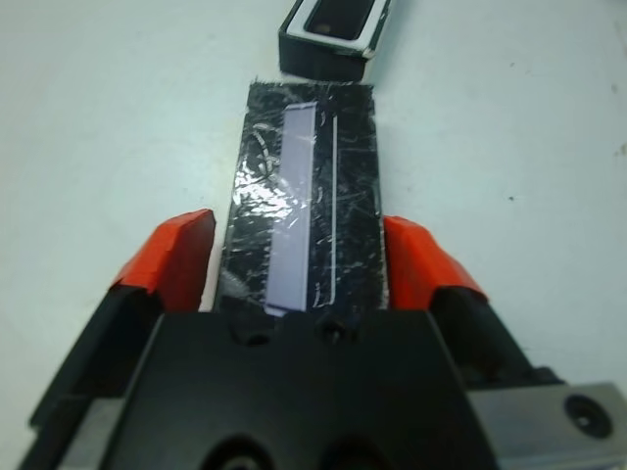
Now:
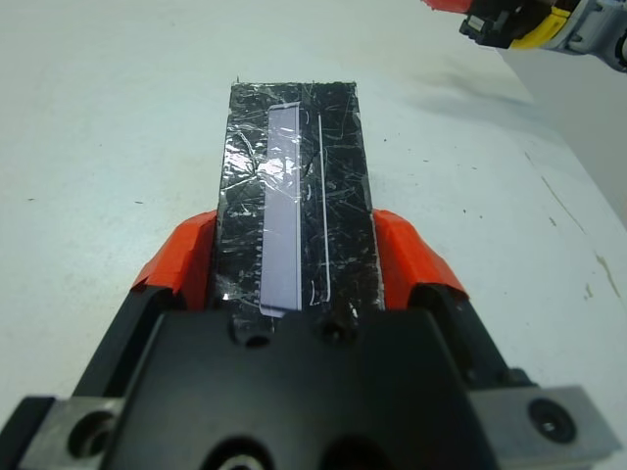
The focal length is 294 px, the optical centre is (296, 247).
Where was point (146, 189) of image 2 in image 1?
[217, 28]
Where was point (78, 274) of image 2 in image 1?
[166, 81]
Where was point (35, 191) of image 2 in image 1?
[141, 27]
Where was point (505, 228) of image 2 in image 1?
[554, 89]
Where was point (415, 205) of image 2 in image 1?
[461, 57]
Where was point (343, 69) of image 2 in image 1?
out of view
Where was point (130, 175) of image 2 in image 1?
[207, 18]
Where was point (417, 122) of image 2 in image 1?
out of view
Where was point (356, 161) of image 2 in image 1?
moved
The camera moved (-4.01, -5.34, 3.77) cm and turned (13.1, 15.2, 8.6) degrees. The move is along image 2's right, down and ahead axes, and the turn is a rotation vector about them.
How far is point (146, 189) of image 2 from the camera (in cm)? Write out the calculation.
Match in image 1: (217, 28)
Lens distortion: small
Without the rotation = (217, 28) rotated by (-13.1, -15.2, -8.6) degrees = (114, 119)
Parallax in y = 119 − 189 = -70 px
Pixels from centre = 119 − 247 = -128 px
Depth = (focal length × move down − pixels from centre × move ahead) / parallax = (294 × (-5.34) − (-128) × 3.77) / (-70) = (-1569.96 − (-482.56)) / (-70) = -1087.4 / (-70) = 15.5 cm
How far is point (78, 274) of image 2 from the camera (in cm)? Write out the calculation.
Match in image 1: (166, 81)
Lens distortion: small
Without the rotation = (166, 81) rotated by (-13.1, -15.2, -8.6) degrees = (55, 168)
Parallax in y = 168 − 274 = -106 px
Pixels from centre = 168 − 247 = -79 px
Depth = (focal length × move down − pixels from centre × move ahead) / parallax = (294 × (-5.34) − (-79) × 3.77) / (-106) = (-1569.96 − (-297.83)) / (-106) = -1272.13 / (-106) = 12.0 cm
